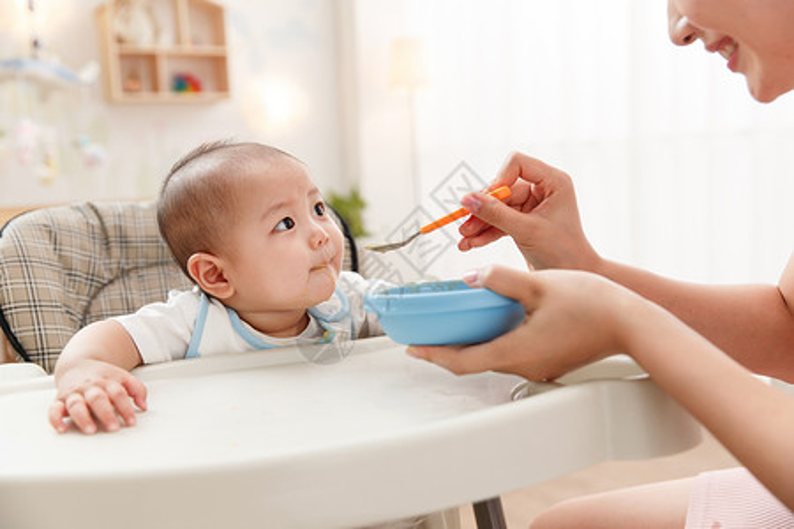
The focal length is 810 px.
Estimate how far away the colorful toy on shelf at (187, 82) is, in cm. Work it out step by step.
Opposite edges: (171, 83), (201, 83)
Physical span ≈ 15.7 cm
Span in the image = 201 − 171 = 30 px
Depth = focal length × physical span ÷ span in the image = 810 × 15.7 ÷ 30 = 423.9 cm
